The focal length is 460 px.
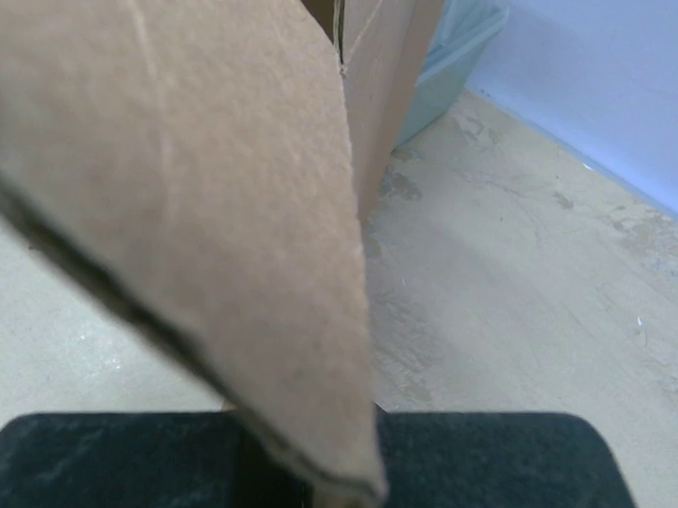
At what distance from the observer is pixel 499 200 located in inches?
18.36

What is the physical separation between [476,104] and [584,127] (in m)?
0.122

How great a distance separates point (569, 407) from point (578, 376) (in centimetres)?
3.0

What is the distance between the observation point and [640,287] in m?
0.429

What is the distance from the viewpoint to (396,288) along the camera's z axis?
0.393 m

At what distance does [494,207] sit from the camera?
459 mm

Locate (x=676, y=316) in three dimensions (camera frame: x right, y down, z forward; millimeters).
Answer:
(297, 56, 417)

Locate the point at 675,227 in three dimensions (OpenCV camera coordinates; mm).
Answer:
(340, -27, 480)

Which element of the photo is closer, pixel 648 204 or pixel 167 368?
pixel 167 368

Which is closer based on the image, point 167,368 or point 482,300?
point 167,368

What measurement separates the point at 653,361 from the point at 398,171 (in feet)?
0.902

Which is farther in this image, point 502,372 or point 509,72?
point 509,72

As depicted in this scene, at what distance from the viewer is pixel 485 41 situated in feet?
1.428

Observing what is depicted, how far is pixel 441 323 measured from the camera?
380 mm

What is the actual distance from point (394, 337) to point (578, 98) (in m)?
0.360

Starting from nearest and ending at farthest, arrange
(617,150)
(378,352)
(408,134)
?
(378,352) → (408,134) → (617,150)

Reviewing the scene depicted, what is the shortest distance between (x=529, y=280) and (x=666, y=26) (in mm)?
268

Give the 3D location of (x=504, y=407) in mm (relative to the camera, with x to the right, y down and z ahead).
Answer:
(124, 116, 349)

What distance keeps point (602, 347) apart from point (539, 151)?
22.9cm

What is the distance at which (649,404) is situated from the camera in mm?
366

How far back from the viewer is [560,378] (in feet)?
1.207

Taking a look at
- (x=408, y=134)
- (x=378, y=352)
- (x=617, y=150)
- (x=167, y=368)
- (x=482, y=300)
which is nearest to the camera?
(x=167, y=368)

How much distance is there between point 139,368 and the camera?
1.066ft
